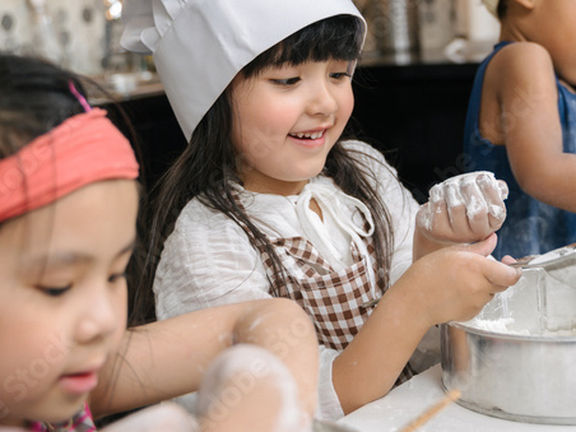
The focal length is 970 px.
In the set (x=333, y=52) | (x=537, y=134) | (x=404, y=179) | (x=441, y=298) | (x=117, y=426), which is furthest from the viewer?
(x=404, y=179)

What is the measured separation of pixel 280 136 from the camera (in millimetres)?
1152

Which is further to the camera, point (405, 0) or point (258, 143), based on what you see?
point (405, 0)

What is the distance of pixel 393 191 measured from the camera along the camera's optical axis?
1412 millimetres

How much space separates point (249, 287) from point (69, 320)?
51 cm

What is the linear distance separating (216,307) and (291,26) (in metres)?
0.35

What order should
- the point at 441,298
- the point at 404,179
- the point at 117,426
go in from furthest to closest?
1. the point at 404,179
2. the point at 441,298
3. the point at 117,426

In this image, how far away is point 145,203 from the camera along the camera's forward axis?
4.23 feet

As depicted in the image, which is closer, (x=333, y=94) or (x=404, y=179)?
(x=333, y=94)

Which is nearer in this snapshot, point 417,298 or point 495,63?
point 417,298

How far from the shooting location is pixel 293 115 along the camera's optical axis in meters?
1.14

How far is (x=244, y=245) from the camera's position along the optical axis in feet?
3.78

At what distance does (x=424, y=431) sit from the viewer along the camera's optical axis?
79 centimetres

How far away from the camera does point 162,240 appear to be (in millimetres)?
1194

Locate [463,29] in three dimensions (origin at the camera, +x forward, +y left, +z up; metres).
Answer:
(2.94, -0.54, 0.57)

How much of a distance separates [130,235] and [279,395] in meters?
0.18

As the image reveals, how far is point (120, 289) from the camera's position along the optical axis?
658 mm

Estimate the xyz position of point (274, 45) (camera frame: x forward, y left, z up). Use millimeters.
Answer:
(1115, 15, 198)

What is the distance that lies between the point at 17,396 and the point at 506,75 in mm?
1091

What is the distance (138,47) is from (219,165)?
182 millimetres

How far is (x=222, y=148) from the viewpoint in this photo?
121cm

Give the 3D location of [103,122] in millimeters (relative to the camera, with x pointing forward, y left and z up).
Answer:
(667, 126, 64)

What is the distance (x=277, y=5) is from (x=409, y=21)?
1.95 meters
